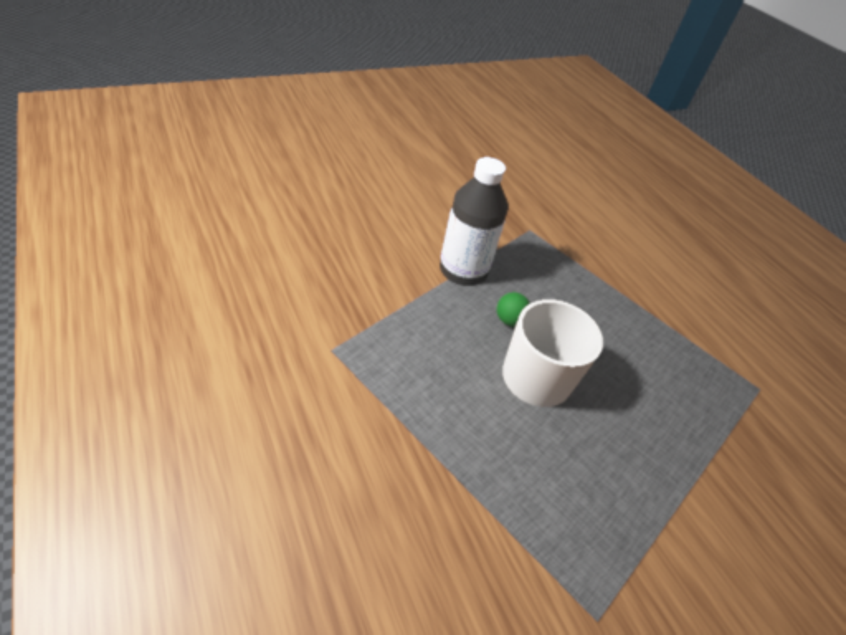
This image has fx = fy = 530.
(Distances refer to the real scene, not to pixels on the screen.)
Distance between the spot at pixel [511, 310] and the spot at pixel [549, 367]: 0.111 m
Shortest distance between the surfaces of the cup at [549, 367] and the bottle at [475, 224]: 0.103 m
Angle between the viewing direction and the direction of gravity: 42°
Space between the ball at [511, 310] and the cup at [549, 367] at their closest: 0.022 m
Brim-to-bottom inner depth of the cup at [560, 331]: 0.072 m
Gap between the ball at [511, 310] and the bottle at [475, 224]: 0.045 m
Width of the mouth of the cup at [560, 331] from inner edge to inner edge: 0.078 m
